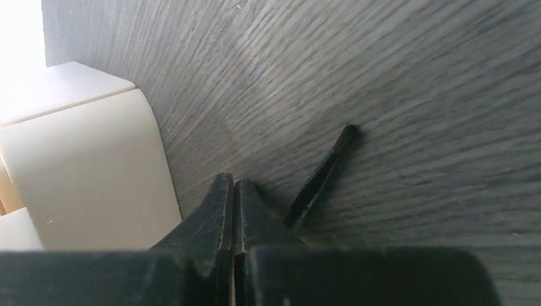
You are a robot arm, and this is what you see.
which one closer to camera, pixel (150, 77) or pixel (420, 2)?
pixel (420, 2)
Compare the depth of pixel (507, 189) and pixel (19, 268). Which is farther?
pixel (507, 189)
pixel (227, 96) or pixel (42, 105) nearer to camera
pixel (227, 96)
Depth of pixel (241, 110) from the viewer (inches)?
5.2 inches
